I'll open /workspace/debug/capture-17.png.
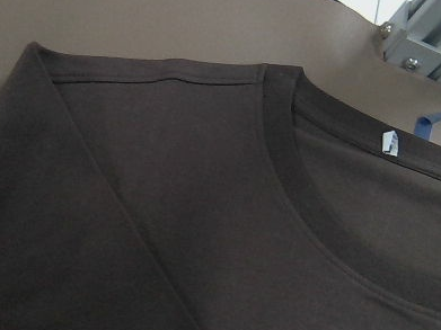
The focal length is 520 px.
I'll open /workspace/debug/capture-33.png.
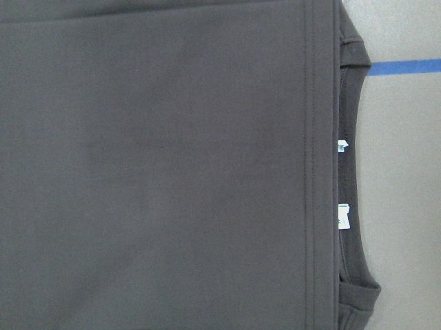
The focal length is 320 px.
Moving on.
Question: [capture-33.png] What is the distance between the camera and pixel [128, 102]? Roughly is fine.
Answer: 27 centimetres

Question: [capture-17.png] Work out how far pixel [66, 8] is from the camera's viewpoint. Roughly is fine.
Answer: 28 centimetres

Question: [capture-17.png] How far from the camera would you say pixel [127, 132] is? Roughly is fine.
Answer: 26 centimetres

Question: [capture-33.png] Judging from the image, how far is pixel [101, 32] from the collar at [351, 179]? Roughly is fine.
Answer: 24 centimetres

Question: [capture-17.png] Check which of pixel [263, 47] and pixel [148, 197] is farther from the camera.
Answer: Pixel [263, 47]

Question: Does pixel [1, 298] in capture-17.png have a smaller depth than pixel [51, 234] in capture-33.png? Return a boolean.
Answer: True

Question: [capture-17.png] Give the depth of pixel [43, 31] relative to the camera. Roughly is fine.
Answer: 27 centimetres

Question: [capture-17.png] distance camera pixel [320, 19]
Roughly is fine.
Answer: 33 centimetres

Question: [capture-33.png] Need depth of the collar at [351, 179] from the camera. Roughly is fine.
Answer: 25 centimetres

